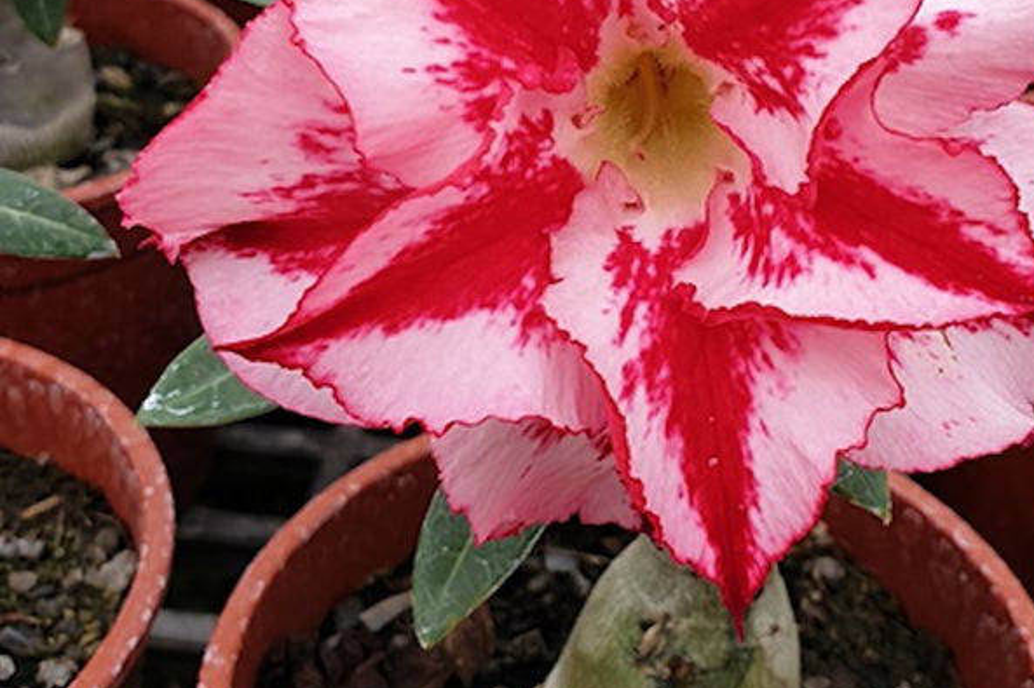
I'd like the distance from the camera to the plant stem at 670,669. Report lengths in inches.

Roughly 12 inches

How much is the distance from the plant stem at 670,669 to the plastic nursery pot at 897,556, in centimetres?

Roughly 8 centimetres

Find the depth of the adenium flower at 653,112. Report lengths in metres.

Roughly 0.23 metres

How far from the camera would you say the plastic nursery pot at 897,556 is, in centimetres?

Roughly 37 centimetres

